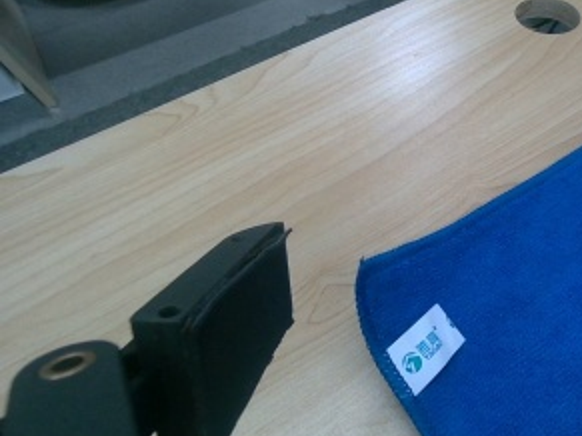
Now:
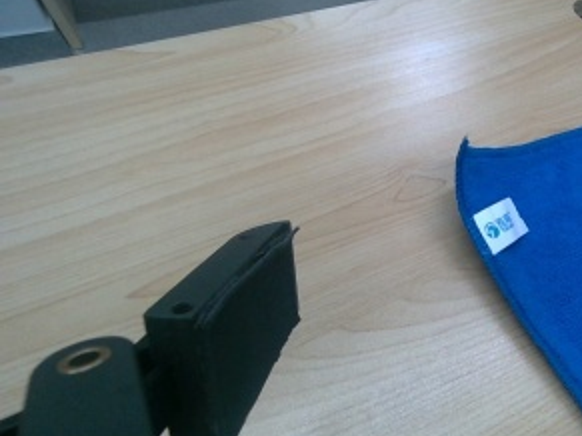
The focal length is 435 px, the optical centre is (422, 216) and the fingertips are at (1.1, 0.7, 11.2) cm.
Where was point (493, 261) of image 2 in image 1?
[415, 403]
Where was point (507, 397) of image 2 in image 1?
out of view
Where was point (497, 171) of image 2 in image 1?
[420, 270]
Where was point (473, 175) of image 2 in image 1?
[386, 290]
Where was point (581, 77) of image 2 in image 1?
[526, 106]
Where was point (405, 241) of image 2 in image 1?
[320, 378]
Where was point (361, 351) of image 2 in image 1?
out of view
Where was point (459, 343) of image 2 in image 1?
out of view
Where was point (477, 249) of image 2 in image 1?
[394, 392]
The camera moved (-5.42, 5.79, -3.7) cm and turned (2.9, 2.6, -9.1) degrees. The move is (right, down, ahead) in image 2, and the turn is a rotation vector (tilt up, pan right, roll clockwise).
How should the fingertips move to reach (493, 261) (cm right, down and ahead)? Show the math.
Same point in image 1: (415, 403)
Lens distortion: small
Corrected for the turn = (415, 403) rotated by (-2.9, -2.6, 9.1) degrees = (363, 425)
Disparity in y = 425 - 261 = 164 px
Pixels from centre = 425 - 216 = 209 px
Depth = (focal length · move down - pixels from centre · move ahead) / disparity = (435 · 5.79 - 209 · (-3.7)) / 164 = (2518.65 - (-773.3)) / 164 = 3291.95 / 164 = 20.1 cm
Right of the camera = (x - centre x) · depth / focal length = (493 - 422) · 20.1 / 435 = 3.3 cm
Down from the camera = (y - centre y) · depth / focal length = (261 - 216) · 20.1 / 435 = 2.1 cm
From the fingertips = (right, down, depth) - fingertips = (3.3, 2.1, 20.1) - (1.1, 0.7, 11.2) = (2.2, 1.4, 8.9) cm
Between the fingers? no
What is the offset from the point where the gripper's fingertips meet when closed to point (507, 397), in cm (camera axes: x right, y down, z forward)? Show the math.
Same point in image 1: out of view, so can't triangulate
Estimated depth ≈ 17.5 cm
Right of the camera = (x - centre x) · depth / focal length = (507 - 422) · 17.5 / 435 = 3.4 cm
Down from the camera = (y - centre y) · depth / focal length = (397 - 216) · 17.5 / 435 = 7.3 cm
From the fingertips = (right, down, depth) - fingertips = (3.4, 7.3, 17.5) - (1.1, 0.7, 11.2) = (2.3, 6.6, 6.3) cm
Between the fingers? no
